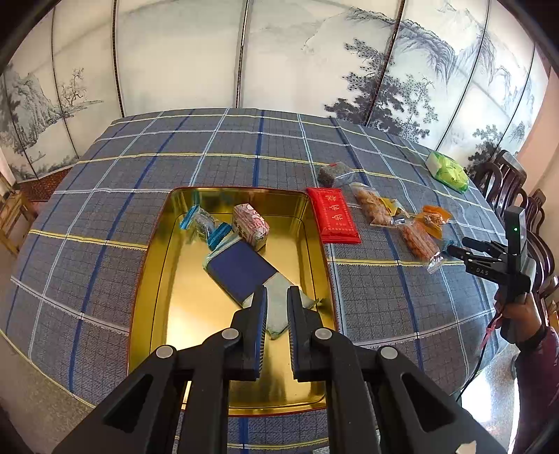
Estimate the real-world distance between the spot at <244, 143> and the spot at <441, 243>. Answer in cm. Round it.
Approximately 44 centimeters
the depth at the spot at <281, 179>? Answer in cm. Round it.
Approximately 35 centimeters
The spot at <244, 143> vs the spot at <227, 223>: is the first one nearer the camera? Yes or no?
No
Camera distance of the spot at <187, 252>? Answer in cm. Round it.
Approximately 24 centimeters
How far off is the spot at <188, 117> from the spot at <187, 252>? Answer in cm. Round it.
Approximately 45 centimeters
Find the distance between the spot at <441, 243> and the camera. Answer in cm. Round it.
Approximately 32 centimeters
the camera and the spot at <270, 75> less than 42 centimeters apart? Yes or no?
No
